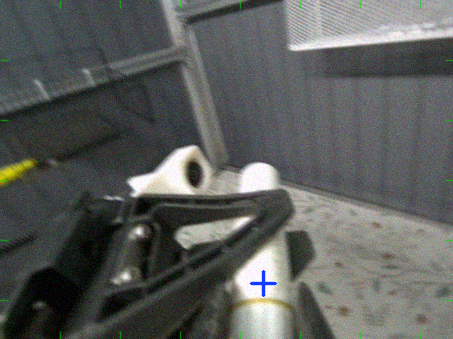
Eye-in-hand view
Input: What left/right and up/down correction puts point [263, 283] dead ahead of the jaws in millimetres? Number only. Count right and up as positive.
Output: [+1, +5]
